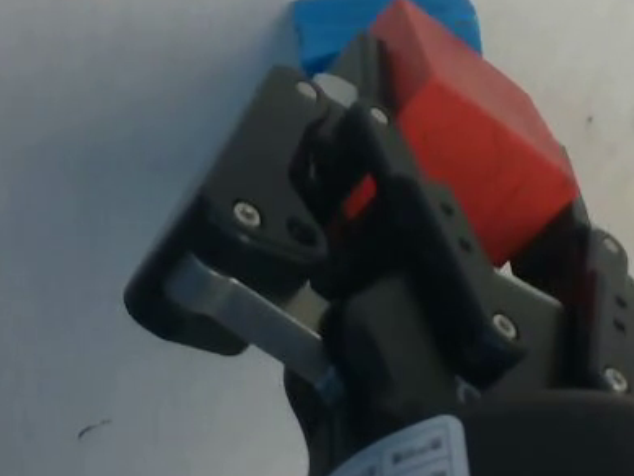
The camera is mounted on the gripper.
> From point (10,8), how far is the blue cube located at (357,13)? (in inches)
4.2 in.
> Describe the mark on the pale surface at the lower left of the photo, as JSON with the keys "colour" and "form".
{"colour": "dark", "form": "short curved line"}
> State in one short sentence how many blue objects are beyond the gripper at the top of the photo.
There is one blue object at the top of the photo.
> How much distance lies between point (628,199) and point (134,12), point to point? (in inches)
7.3 in.
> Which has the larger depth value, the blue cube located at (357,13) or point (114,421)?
Point (114,421).
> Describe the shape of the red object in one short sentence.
The red object is a block with flat faces and straight edges.
